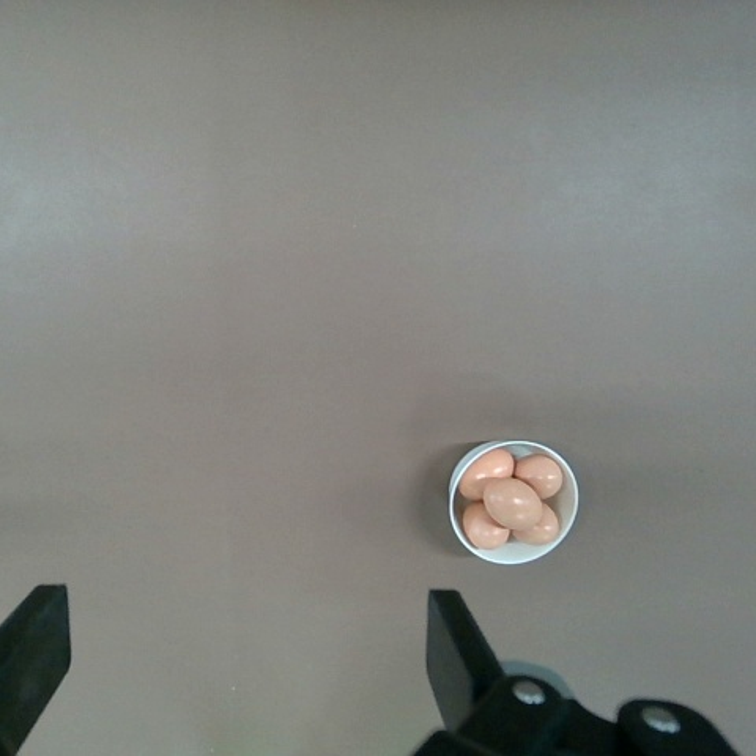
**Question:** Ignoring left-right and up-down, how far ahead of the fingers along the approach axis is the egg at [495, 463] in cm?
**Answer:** 38.4 centimeters

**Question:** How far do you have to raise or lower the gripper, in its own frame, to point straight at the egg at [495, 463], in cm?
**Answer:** Down 6.1 centimeters

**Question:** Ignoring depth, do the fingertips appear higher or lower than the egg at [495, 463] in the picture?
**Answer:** Lower

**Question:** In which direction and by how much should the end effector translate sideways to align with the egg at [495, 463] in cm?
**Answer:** Right 19.8 centimeters

